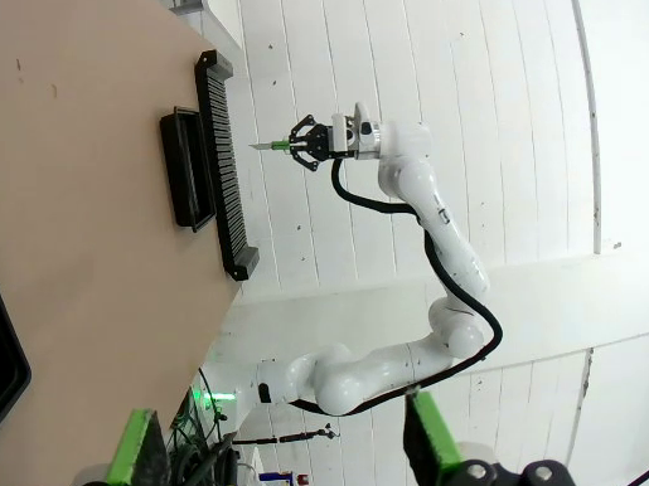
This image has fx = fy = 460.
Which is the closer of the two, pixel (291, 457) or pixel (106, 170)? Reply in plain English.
Pixel (106, 170) is closest.
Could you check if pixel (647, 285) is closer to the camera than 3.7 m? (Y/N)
Y
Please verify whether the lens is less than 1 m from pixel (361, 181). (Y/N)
N
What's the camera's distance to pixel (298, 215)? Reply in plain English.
I'd estimate 2.14 m.
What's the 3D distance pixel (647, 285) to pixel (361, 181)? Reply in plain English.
About 1.77 m.
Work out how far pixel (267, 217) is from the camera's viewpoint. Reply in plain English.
Close to 2.13 m.
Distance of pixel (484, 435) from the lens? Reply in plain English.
Somewhere near 2.31 m.
